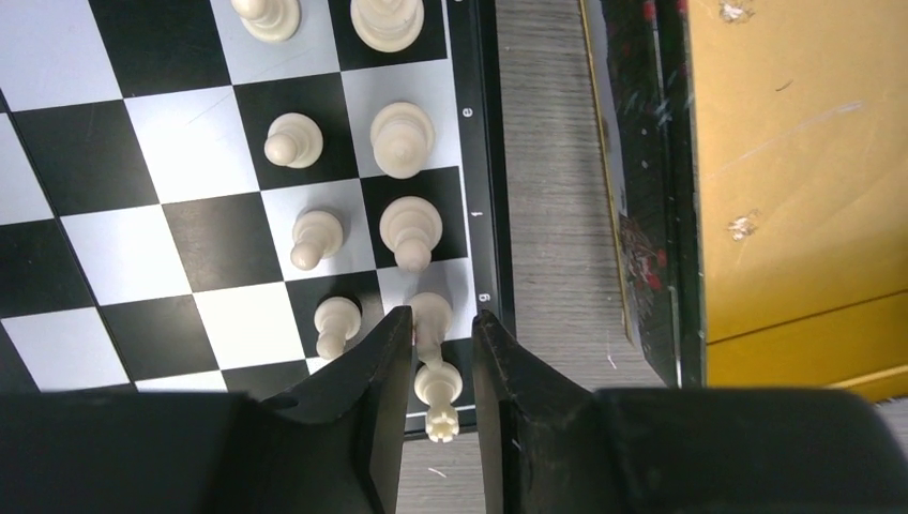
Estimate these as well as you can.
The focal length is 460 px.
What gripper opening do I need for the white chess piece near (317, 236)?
16 millimetres.

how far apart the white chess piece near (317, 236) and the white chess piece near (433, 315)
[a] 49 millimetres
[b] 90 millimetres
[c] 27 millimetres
a

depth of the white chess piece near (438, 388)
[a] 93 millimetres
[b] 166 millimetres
b

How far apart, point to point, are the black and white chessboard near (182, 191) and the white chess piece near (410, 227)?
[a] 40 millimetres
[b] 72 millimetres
b

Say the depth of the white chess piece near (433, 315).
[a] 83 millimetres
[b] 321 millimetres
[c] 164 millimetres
c

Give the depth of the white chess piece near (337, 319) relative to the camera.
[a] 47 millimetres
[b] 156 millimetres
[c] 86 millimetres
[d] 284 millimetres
b

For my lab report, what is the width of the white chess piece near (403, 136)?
19 millimetres.

